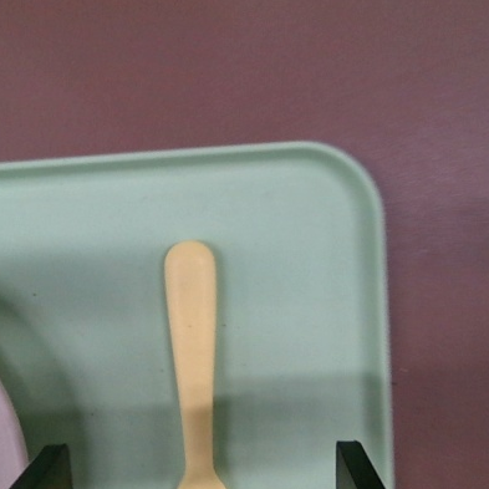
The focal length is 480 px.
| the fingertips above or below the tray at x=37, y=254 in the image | Below |
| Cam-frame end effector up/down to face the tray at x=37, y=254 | Up |
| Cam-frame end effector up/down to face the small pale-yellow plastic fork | Up |
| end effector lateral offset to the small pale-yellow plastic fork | Left by 0.9 centimetres |
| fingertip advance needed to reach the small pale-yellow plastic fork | 5.2 centimetres |
